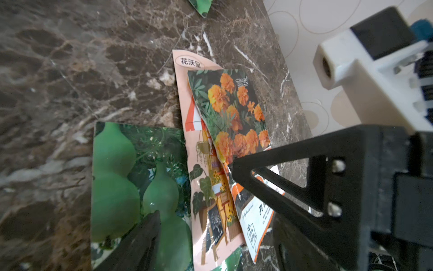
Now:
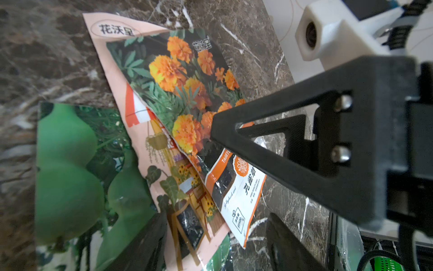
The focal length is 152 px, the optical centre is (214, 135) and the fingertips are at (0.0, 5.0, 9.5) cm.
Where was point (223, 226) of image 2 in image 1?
[239, 236]
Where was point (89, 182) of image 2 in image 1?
[129, 190]
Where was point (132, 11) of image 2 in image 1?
[162, 38]
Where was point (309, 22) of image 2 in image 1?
[323, 57]
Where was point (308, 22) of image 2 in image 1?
[322, 57]
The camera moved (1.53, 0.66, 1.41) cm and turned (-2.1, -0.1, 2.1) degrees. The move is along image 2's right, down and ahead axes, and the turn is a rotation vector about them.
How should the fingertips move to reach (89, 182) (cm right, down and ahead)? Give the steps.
Same point in image 1: (129, 190)
Lens distortion: small
Corrected for the turn = (129, 190) rotated by (2.1, 0.1, -2.1) degrees = (132, 187)
Disparity in x = 132 − 89 = 43 px
Pixels from centre = 132 − 214 = -82 px
Depth = (focal length × move right − pixels from centre × move ahead) / disparity = (152 × 1.53 − (-82) × 1.41) / 43 = (232.56 − (-115.62)) / 43 = 348.18 / 43 = 8.1 cm
Right of the camera = (x − centre x) × depth / focal length = (89 − 214) × 8.1 / 152 = -6.7 cm
Down from the camera = (y − centre y) × depth / focal length = (182 − 135) × 8.1 / 152 = 2.5 cm
From the fingertips = (right, down, depth) − fingertips = (-6.7, 2.5, 8.1) − (0.0, 5.0, 9.5) = (-6.7, -2.5, -1.4) cm
Between the fingers? no
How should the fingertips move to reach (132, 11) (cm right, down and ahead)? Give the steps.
Same point in image 1: (162, 38)
Lens distortion: small
Corrected for the turn = (162, 38) rotated by (2.1, 0.1, -2.1) degrees = (157, 32)
Disparity in x = 157 − 132 = 25 px
Pixels from centre = 157 − 214 = -57 px
Depth = (focal length × move right − pixels from centre × move ahead) / disparity = (152 × 1.53 − (-57) × 1.41) / 25 = (232.56 − (-80.37)) / 25 = 312.93 / 25 = 12.5 cm
Right of the camera ≈ -6.8 cm
Down from the camera ≈ -9.6 cm
From the fingertips = (right, down, depth) − fingertips = (-6.8, -9.6, 12.5) − (0.0, 5.0, 9.5) = (-6.8, -14.6, 3.0) cm
Between the fingers? no
